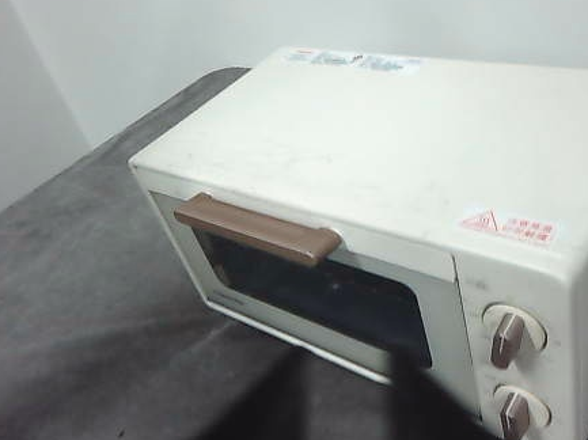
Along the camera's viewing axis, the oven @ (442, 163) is 39.3 cm out.
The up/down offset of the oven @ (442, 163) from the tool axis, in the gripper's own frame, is 3.8 cm down.
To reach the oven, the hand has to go right.
